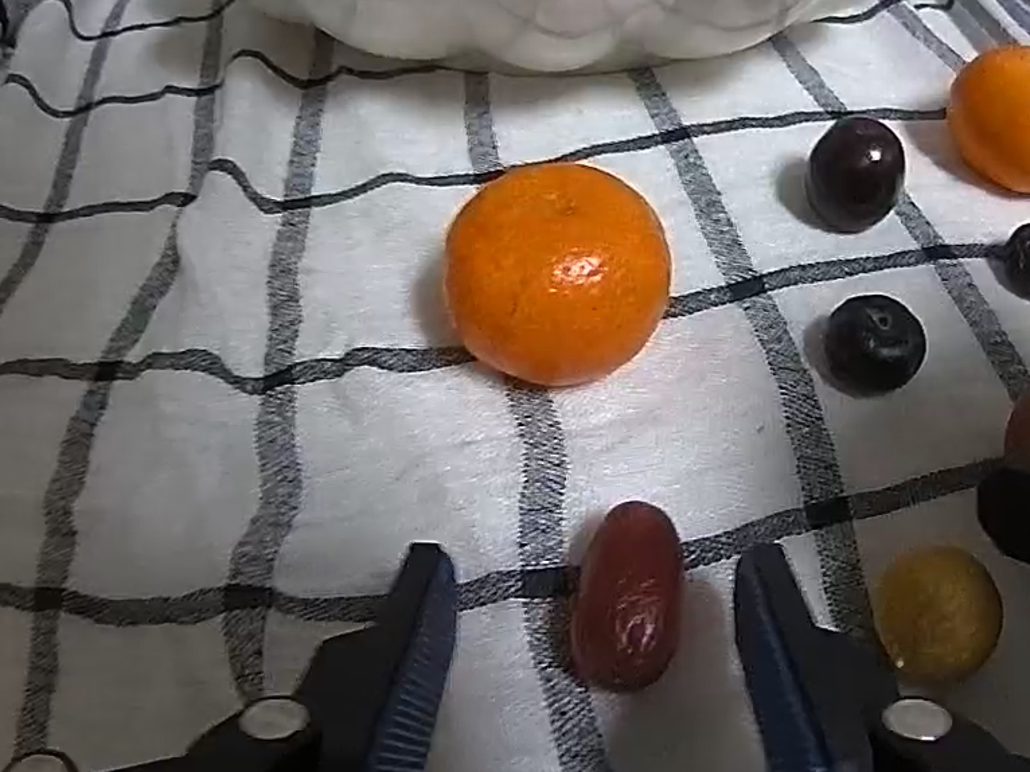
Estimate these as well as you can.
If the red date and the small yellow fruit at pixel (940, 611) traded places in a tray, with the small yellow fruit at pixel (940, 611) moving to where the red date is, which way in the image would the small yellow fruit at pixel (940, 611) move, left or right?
left
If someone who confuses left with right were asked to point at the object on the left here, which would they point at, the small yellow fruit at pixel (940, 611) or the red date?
the small yellow fruit
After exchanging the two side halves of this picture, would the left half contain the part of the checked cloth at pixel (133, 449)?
no
